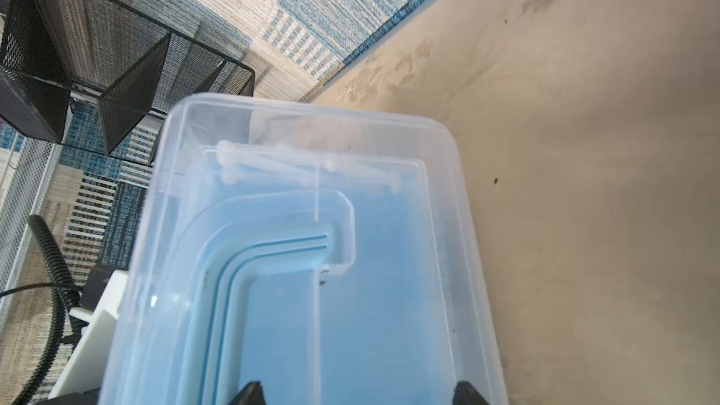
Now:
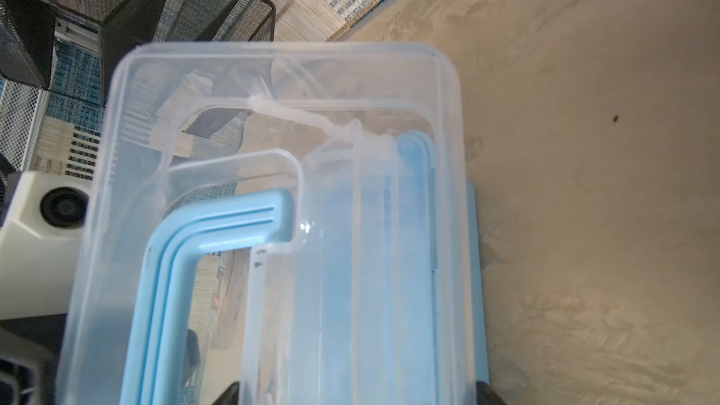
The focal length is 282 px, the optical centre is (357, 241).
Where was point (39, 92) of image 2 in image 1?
[53, 146]
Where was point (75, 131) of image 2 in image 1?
[84, 176]
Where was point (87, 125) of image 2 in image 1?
[95, 171]
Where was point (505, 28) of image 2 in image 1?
[425, 97]
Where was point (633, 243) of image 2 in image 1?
[508, 288]
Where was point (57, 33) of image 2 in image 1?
[73, 95]
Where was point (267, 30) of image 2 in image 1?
[249, 89]
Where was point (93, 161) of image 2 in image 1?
[98, 202]
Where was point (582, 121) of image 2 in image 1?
[475, 180]
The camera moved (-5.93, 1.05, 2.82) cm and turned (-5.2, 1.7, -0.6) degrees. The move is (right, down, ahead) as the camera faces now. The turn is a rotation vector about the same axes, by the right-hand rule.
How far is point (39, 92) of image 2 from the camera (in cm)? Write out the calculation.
Same point in image 1: (53, 146)
Lens distortion: small, but non-square pixels can throw off triangulation
Estimated depth: about 52.0 cm
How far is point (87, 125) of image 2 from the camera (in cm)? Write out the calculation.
Same point in image 1: (95, 171)
Lens distortion: small
With the camera's turn undone = (95, 171) rotated by (5.2, -1.7, 0.6) degrees = (72, 138)
Shift in x = 72 - 87 = -15 px
Pixels from centre = 72 - 357 = -285 px
Depth = (focal length * move right - pixels from centre * move ahead) / shift = (282 * (-5.93) - (-285) * 2.82) / (-15) = (-1672.26 - (-803.7)) / (-15) = -868.56 / (-15) = 57.9 cm
